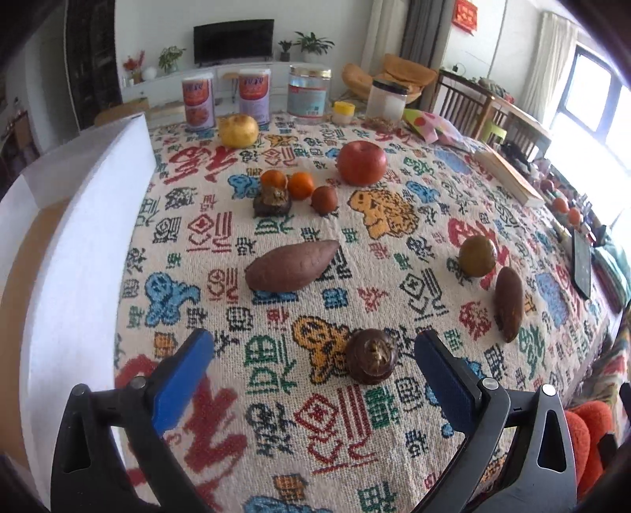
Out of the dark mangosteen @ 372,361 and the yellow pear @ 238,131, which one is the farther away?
the yellow pear
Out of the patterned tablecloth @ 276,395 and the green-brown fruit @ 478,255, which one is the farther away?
the green-brown fruit
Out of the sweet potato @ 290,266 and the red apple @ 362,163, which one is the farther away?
the red apple
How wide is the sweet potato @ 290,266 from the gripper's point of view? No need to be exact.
about 4cm
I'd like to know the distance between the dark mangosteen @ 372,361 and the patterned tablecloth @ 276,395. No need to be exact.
about 7cm
